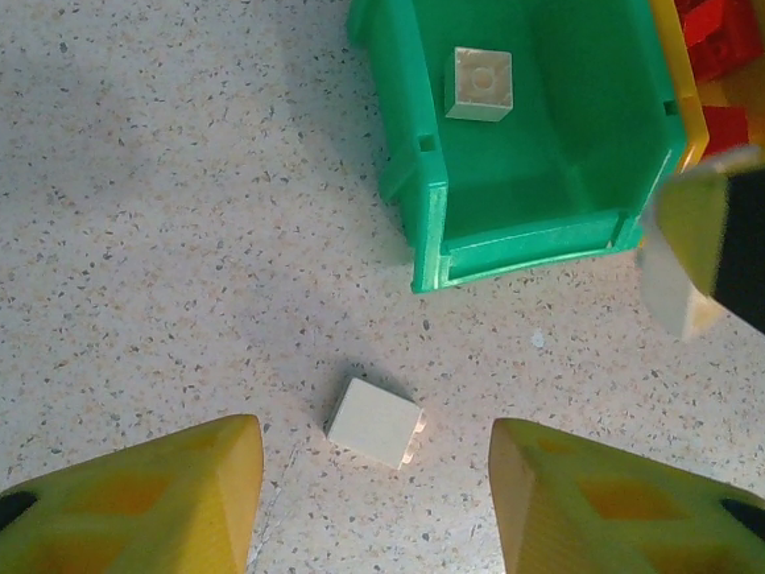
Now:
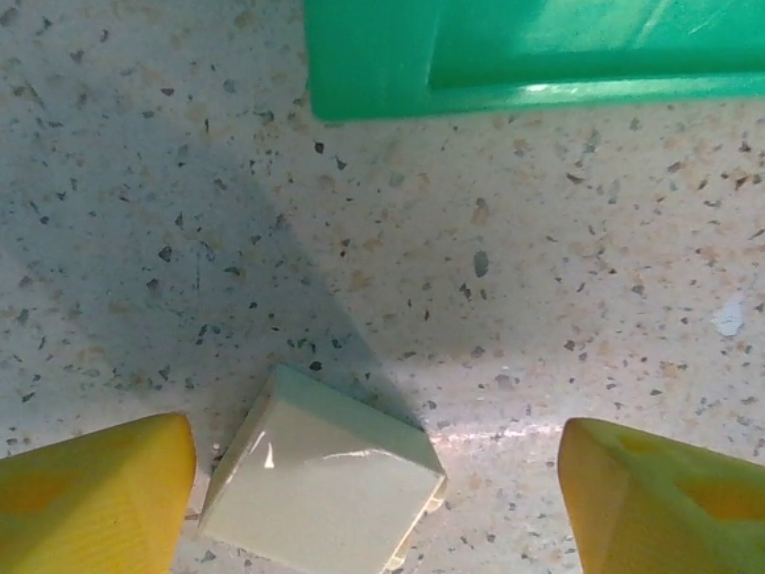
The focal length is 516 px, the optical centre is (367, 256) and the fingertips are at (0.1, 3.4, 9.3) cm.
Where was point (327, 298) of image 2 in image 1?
[366, 344]
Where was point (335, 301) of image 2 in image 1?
[370, 345]
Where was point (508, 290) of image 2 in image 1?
[439, 335]
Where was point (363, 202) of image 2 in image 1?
[376, 304]
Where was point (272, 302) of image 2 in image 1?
[344, 348]
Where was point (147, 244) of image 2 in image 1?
[295, 328]
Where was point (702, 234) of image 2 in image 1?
[515, 304]
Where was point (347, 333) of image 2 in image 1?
[376, 359]
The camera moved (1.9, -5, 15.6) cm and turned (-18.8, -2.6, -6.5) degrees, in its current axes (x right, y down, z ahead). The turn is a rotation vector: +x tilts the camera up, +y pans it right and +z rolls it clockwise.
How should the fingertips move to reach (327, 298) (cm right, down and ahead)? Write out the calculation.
Same point in image 1: (366, 344)
Lens distortion: small
With the camera's turn undone = (366, 344) rotated by (18.8, 2.6, 6.5) degrees = (389, 174)
Disparity in y = 174 - 298 = -124 px
Pixels from centre = 174 - 256 = -82 px
Depth = (focal length × move down - pixels from centre × move ahead) / disparity = (516 × (-5) - (-82) × 15.6) / (-124) = (-2580 - (-1279.2)) / (-124) = -1300.8 / (-124) = 10.5 cm
Right of the camera = (x - centre x) × depth / focal length = (327 - 367) × 10.5 / 516 = -0.8 cm
Down from the camera = (y - centre y) × depth / focal length = (298 - 256) × 10.5 / 516 = 0.9 cm
Offset = (right, down, depth) - fingertips = (-0.8, 0.9, 10.5) - (0.1, 3.4, 9.3) = (-0.9, -2.5, 1.2) cm
If I closed now, would that point be between the fingertips? no
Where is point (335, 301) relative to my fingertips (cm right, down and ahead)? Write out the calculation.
Same point in image 1: (370, 345)
Lens distortion: small
With the camera's turn undone = (370, 345) rotated by (18.8, 2.6, 6.5) degrees = (393, 176)
Disparity in y = 176 - 301 = -125 px
Pixels from centre = 176 - 256 = -80 px
Depth = (focal length × move down - pixels from centre × move ahead) / disparity = (516 × (-5) - (-80) × 15.6) / (-125) = (-2580 - (-1248)) / (-125) = -1332 / (-125) = 10.7 cm
Right of the camera = (x - centre x) × depth / focal length = (335 - 367) × 10.7 / 516 = -0.7 cm
Down from the camera = (y - centre y) × depth / focal length = (301 - 256) × 10.7 / 516 = 0.9 cm
Offset = (right, down, depth) - fingertips = (-0.7, 0.9, 10.7) - (0.1, 3.4, 9.3) = (-0.8, -2.5, 1.4) cm
If I closed now, would that point be between the fingertips? no
